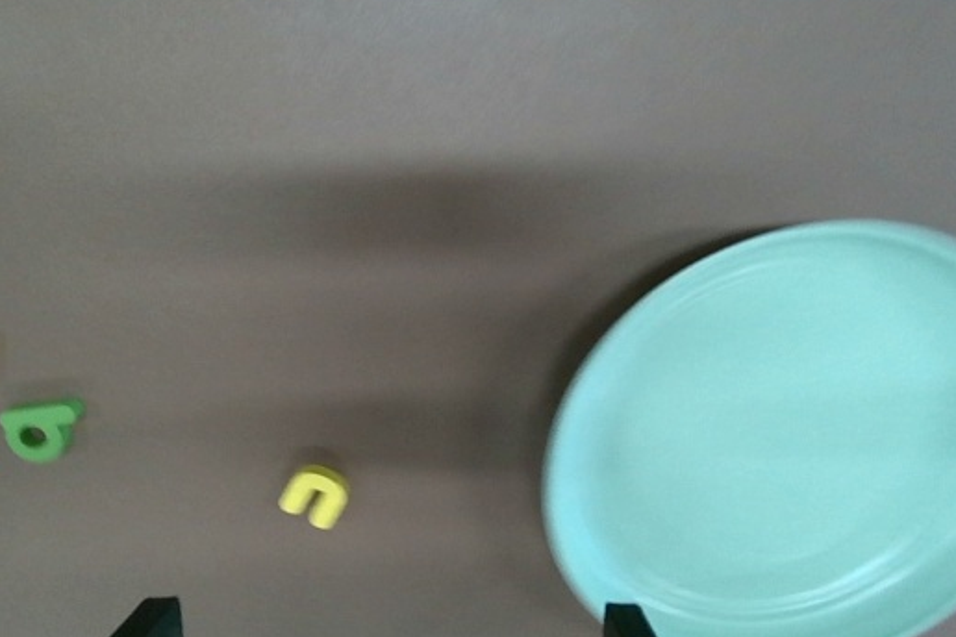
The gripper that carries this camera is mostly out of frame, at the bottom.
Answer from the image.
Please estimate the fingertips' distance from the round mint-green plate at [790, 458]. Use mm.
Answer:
208
